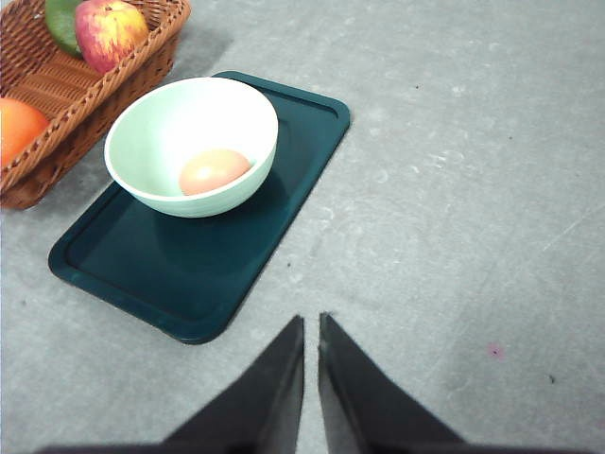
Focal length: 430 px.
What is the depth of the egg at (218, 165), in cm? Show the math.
True size ≈ 6.1 cm
Edges: (179, 183), (243, 155)
Size in the image = sqrt((243 - 179)^2 + (183 - 155)^2) = 70 px
Distance from the camera = focal length * true size / size in the image = 430 * 6.1 / 70 = 37.5 cm
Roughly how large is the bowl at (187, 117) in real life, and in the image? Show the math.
True size ≈ 12.7 cm
Edges: (105, 147), (275, 147)
Size in the image = 275 - 105 = 170 px
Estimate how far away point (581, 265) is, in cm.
32.3
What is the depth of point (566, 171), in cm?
37.3
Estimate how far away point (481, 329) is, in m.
0.30
